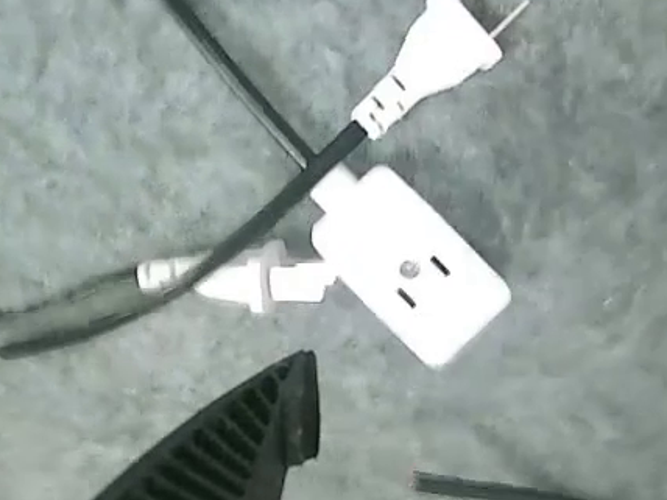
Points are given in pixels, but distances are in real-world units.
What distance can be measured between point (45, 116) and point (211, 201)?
0.049 m

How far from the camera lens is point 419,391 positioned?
0.213 meters

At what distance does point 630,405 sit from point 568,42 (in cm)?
11.0

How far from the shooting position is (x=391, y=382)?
0.212 metres

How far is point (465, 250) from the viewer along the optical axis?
0.597ft

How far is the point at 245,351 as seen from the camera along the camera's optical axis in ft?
0.695

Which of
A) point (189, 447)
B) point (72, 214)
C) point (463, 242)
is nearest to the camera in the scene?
point (189, 447)

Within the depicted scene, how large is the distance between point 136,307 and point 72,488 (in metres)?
0.064

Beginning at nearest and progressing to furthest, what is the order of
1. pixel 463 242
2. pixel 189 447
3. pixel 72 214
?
pixel 189 447 < pixel 463 242 < pixel 72 214

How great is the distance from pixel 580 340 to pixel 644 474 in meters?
0.050

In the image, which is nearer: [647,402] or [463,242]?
[463,242]

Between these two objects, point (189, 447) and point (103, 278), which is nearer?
point (189, 447)

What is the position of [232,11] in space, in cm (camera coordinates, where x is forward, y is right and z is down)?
(19.2, -2.7, -6.4)

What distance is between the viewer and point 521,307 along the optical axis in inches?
8.09

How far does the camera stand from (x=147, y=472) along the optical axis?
0.310 feet

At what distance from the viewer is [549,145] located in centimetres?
19.6

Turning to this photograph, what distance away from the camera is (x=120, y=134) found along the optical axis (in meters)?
0.199

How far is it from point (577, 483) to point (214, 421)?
0.501ft

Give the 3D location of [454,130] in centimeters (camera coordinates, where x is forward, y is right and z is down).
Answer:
(19.6, 3.4, -3.4)

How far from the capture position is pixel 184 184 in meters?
0.202

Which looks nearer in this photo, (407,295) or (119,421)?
(407,295)

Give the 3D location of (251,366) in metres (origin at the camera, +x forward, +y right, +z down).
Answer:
(0.213, -0.025, 0.035)
